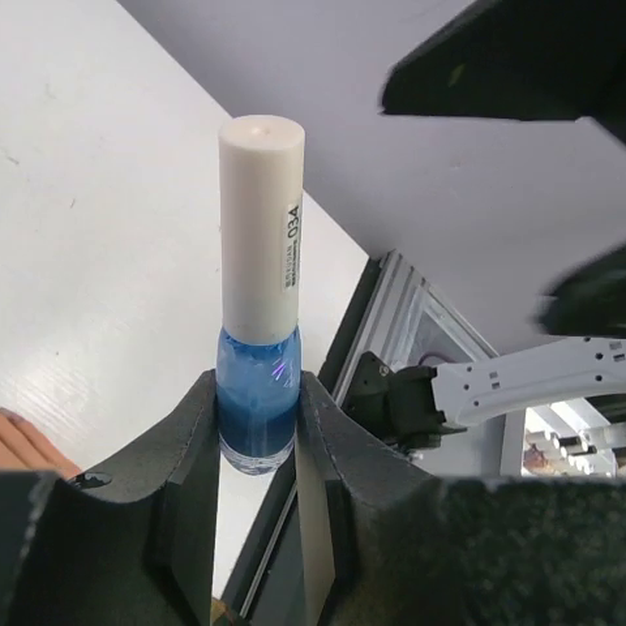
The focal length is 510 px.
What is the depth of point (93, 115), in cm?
57.3
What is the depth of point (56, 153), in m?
0.53
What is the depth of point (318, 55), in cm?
65.9
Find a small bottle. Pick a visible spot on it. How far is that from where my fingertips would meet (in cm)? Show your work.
Where the fingertips would meet: pixel (260, 379), depth ≈ 14.9 cm
Small bottle: pixel (260, 146), depth ≈ 8.4 cm
Ahead = object depth - fingertip depth = 8.4 - 14.9 = -6.5 cm
Right of the fingertips ≈ 0.1 cm
Down from the fingertips ≈ -4.6 cm
Distance = √(ahead² + right² + down²) = √((-6.5)² + 0.1² + (-4.6)²) = 8.0 cm
